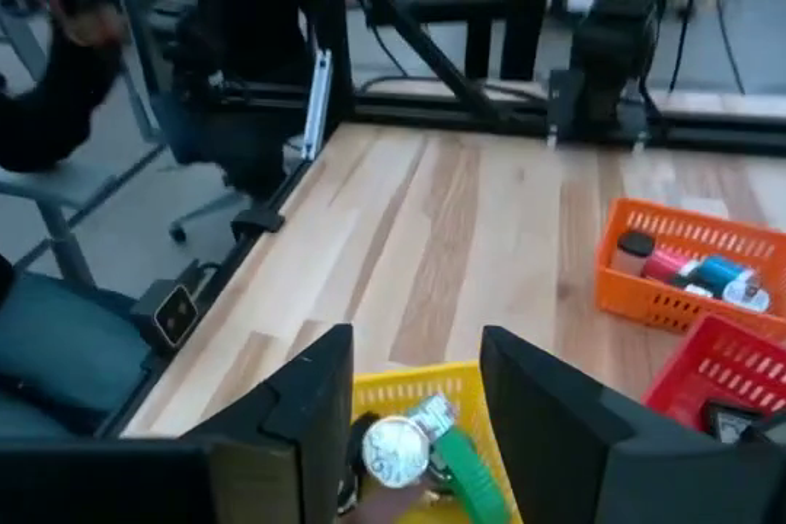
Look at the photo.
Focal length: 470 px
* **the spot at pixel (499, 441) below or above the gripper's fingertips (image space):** below
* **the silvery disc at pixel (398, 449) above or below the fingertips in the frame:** below
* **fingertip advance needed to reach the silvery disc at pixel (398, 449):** 11.8 centimeters
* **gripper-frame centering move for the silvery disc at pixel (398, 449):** right: 0.3 centimeters, down: 13.6 centimeters
